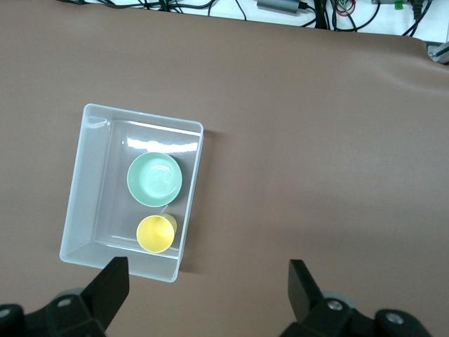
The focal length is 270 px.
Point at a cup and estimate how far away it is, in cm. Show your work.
Location: (156, 231)
Edges: (136, 233), (175, 233)
Size in the image = 175 - 136 = 39 px
Actual size ≈ 8.0 cm
Depth = focal length × actual size / size in the image = 270 × 8.0 / 39 = 55.4 cm
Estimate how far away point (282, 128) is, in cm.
62.6
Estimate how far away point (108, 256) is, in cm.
59.2
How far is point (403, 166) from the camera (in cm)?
62.1
